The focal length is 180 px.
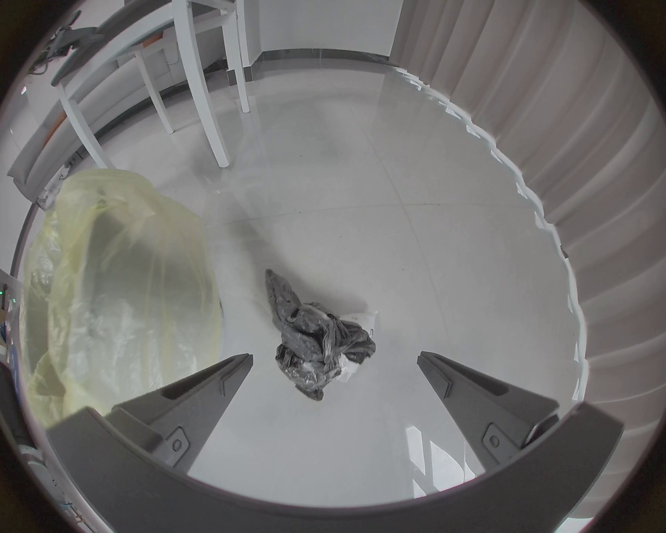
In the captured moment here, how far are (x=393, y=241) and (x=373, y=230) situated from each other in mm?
43

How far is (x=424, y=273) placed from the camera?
1.024 feet

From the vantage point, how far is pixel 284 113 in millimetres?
496

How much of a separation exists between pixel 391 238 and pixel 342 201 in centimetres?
12.4

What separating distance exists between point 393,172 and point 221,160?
41.6 centimetres

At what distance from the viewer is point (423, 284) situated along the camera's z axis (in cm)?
30.4

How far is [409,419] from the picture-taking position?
22.2cm

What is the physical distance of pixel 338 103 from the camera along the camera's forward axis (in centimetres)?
55.6

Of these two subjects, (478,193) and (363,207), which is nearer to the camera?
(363,207)

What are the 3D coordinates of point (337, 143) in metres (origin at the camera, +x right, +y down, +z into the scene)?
(0.016, -0.343, 0.436)

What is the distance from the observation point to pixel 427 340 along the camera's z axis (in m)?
0.268

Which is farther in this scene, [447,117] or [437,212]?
[447,117]

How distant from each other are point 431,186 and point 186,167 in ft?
2.202

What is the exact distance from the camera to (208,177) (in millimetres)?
366

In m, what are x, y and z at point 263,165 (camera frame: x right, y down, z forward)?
(-0.165, -0.249, 0.386)

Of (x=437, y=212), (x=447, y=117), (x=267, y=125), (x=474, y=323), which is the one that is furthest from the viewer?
(x=447, y=117)

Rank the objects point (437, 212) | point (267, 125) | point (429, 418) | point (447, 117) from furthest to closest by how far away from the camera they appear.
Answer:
point (447, 117) → point (267, 125) → point (437, 212) → point (429, 418)

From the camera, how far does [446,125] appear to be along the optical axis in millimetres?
593

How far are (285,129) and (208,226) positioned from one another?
0.377 meters

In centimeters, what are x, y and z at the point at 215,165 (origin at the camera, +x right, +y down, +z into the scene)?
(-30.6, -27.0, 38.3)

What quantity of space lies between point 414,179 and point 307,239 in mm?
319

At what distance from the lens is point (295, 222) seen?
0.330 m

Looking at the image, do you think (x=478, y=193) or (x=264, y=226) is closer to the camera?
(x=264, y=226)
